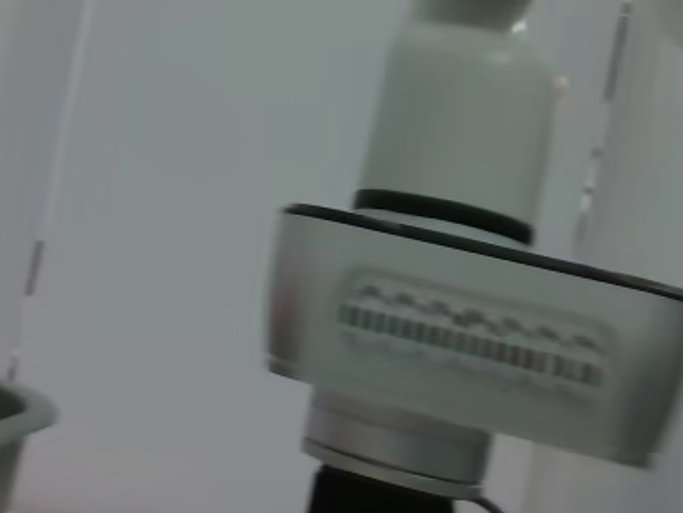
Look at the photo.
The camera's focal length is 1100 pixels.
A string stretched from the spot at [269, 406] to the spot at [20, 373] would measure 197 millimeters.
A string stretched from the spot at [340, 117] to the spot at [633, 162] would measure 217 millimeters.
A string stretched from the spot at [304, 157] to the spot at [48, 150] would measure 199 millimeters.
